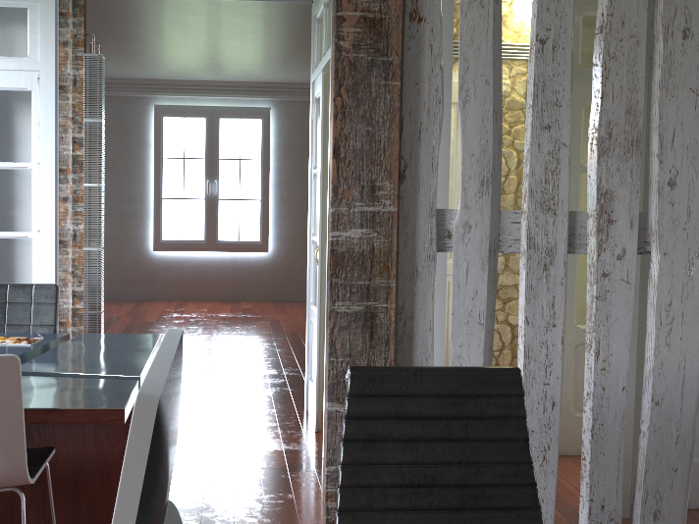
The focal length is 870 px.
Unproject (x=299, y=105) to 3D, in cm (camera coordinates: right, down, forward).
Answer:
(-69, -216, 1196)

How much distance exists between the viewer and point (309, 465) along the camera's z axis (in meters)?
4.64

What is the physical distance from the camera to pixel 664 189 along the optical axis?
2460mm

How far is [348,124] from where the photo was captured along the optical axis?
2282 millimetres

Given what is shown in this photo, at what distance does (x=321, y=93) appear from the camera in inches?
204

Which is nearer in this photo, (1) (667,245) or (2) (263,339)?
(1) (667,245)

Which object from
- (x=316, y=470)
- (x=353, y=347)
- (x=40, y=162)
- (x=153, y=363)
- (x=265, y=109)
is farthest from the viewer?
(x=265, y=109)

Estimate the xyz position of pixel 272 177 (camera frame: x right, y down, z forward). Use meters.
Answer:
(-1.07, -1.18, 11.98)

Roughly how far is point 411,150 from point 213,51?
7.40 metres

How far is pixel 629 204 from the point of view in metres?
2.45

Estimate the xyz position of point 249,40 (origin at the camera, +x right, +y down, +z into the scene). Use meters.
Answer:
(-1.00, -2.22, 8.65)

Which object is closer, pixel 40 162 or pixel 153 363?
pixel 153 363

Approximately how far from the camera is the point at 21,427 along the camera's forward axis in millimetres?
2711

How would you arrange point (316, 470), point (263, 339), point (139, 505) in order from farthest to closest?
point (263, 339), point (316, 470), point (139, 505)

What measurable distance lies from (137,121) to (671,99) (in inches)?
396

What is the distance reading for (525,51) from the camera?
595 centimetres

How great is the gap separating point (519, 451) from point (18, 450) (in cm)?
161

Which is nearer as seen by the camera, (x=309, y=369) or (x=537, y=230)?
(x=537, y=230)

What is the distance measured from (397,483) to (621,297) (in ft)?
2.90

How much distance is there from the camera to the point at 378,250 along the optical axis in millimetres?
2317

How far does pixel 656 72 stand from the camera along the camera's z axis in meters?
2.44

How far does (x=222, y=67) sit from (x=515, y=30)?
524 cm

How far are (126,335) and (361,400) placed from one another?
293 cm
